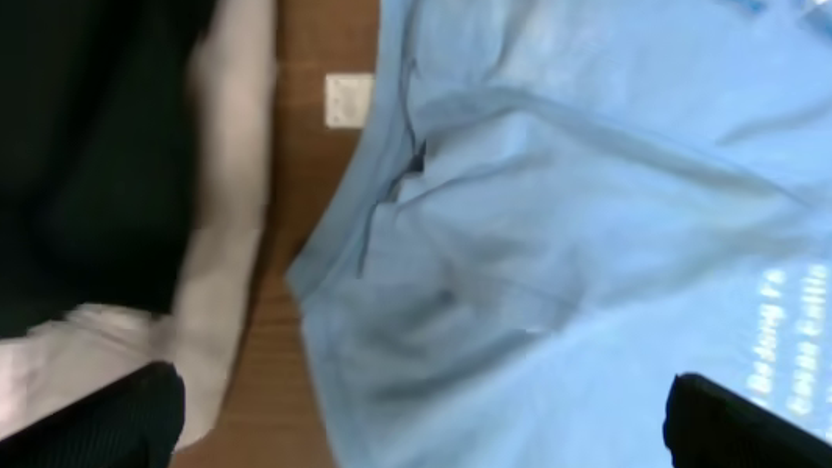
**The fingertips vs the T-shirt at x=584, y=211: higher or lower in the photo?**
Lower.

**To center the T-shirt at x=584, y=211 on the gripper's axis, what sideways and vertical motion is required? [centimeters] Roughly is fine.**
8 cm to the right and 4 cm down.

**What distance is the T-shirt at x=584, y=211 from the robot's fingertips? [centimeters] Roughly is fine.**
Around 18 cm.

